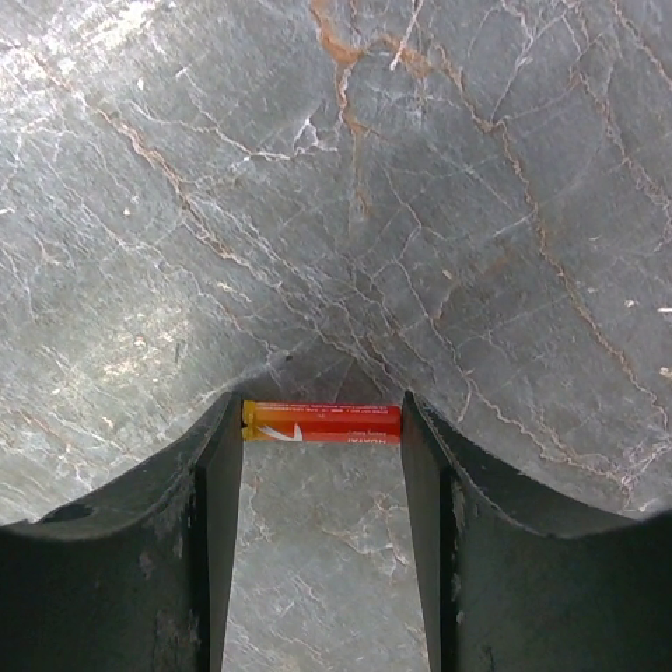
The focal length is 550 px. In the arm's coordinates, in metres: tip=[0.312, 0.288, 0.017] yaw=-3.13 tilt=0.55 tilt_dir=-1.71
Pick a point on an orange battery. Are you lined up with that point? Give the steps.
Orange battery: at (335, 423)
Going straight down, the gripper lands at: (321, 400)
Error right in the image ≈ 0.003 m
Error up in the image ≈ -0.005 m
Image right, in the arm's axes = (cos(yaw), sin(yaw)) = (cos(-3.13), sin(-3.13)) = (-1.000, -0.012)
Image up, in the arm's axes = (-sin(yaw), cos(yaw)) = (0.012, -1.000)
Move = error right × image right + error up × image up = 0.003 × (-1.000, -0.012) + (-0.005) × (0.012, -1.000) = (-0.003, 0.005) m
Goal = tip + move = (0.312, 0.288) + (-0.003, 0.005) = (0.309, 0.293) m
Length of the move = √((-0.003)² + 0.005²) = 0.006 m
Lined up (within 0.02 m)? 0.006 < 0.02, so yes
